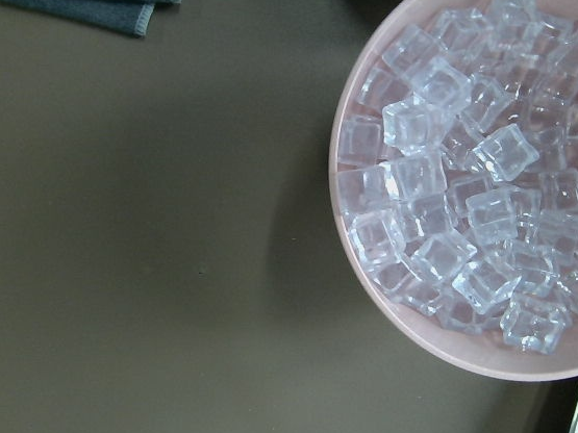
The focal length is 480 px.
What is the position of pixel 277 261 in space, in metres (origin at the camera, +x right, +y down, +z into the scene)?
(-0.007, 0.030, 0.315)

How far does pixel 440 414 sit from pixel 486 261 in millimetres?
131

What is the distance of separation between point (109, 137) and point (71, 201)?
4.7cm

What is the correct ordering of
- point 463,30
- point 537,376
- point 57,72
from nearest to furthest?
point 537,376, point 463,30, point 57,72

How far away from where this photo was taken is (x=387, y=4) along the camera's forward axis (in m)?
0.313

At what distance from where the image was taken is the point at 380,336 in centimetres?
32.2

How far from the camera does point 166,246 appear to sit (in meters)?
0.310

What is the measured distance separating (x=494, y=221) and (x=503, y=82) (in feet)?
0.269

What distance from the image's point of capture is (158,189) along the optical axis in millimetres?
308

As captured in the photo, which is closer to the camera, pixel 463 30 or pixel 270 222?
pixel 463 30

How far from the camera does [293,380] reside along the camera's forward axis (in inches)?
12.55

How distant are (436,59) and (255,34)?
0.396ft

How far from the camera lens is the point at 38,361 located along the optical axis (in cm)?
30.7

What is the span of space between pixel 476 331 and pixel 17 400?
28.3 cm

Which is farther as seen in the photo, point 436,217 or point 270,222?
point 270,222

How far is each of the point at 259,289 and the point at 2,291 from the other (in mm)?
160

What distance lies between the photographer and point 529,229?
0.270m

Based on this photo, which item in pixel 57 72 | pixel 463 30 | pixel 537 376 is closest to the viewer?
pixel 537 376

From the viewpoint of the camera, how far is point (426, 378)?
32.5 centimetres

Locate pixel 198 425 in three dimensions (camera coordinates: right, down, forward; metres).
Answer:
(-0.059, 0.137, 0.316)

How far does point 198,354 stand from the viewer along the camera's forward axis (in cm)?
31.4

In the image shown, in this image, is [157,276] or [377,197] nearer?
[377,197]

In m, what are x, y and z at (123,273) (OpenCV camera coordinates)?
(-0.105, 0.036, 0.309)
